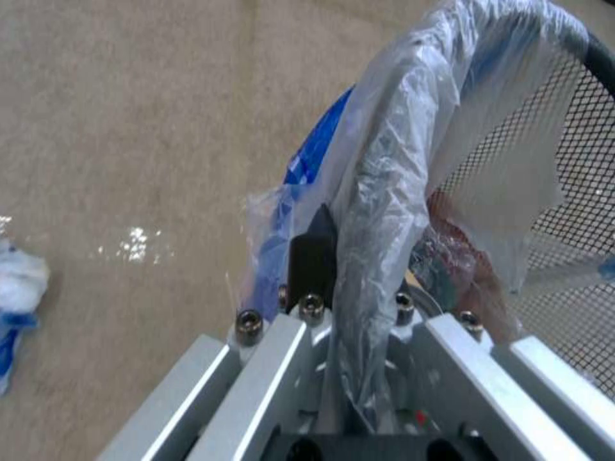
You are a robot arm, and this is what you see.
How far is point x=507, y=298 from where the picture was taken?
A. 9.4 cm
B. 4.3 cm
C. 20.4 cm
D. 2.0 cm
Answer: C. 20.4 cm
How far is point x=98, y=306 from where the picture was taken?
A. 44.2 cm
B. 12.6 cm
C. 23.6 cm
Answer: A. 44.2 cm
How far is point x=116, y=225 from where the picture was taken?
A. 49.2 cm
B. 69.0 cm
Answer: A. 49.2 cm
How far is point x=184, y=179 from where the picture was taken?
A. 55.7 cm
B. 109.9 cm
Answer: A. 55.7 cm
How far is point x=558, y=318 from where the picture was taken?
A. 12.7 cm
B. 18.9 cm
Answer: B. 18.9 cm
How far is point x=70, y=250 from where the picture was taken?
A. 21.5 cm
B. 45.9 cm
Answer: B. 45.9 cm
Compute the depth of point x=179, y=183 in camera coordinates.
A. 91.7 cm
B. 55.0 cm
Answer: B. 55.0 cm
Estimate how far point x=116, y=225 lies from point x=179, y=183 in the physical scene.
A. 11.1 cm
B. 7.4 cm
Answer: A. 11.1 cm
